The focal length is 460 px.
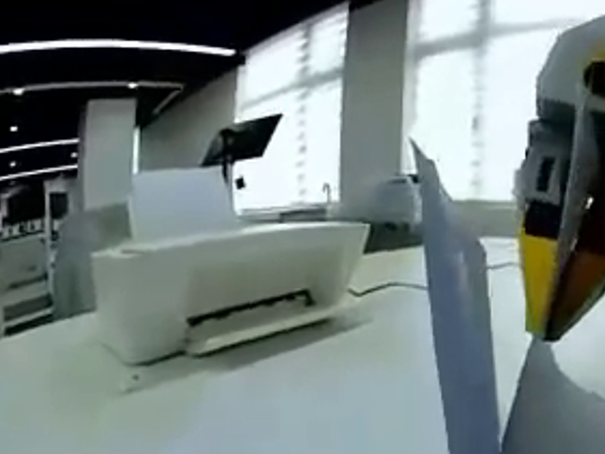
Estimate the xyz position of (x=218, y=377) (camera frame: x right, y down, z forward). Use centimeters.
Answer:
(-10.6, 16.5, 50.8)

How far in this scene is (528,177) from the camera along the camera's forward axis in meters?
0.22

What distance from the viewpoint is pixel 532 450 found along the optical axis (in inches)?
10.33

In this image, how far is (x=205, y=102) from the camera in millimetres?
5509

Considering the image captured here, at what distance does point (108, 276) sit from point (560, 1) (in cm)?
279.0

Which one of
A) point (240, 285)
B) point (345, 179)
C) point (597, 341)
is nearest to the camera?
point (597, 341)

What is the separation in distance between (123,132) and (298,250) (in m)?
5.55

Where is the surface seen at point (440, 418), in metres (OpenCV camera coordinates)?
(0.109, 0.158, 0.337)

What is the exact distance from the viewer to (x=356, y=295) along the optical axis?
34.44 inches

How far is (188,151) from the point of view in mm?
5804

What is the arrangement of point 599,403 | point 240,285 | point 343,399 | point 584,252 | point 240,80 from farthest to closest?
point 240,80 > point 240,285 > point 343,399 > point 599,403 > point 584,252

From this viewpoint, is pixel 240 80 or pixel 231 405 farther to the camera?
pixel 240 80

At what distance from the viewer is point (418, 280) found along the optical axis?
992mm

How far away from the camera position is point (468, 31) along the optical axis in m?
2.75

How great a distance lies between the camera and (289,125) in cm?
419.1

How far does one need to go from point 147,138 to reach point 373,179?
4.86 m

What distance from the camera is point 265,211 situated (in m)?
4.42

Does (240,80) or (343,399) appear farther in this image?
(240,80)

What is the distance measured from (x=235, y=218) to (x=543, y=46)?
7.605 ft

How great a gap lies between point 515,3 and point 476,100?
0.72 m

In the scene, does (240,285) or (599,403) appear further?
(240,285)

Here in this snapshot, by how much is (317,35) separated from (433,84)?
1.48m

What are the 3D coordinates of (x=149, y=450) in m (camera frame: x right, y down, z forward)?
(-0.148, 0.174, 0.346)
